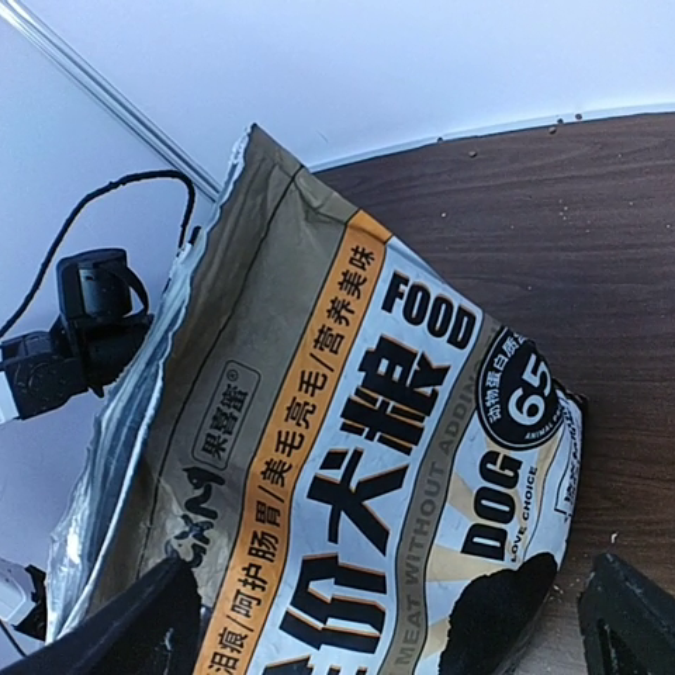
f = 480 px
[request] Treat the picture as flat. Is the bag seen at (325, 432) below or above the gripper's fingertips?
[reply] Above
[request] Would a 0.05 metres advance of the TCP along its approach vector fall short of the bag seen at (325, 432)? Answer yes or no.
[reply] Yes
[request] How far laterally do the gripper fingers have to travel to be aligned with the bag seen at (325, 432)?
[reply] Left 2 centimetres
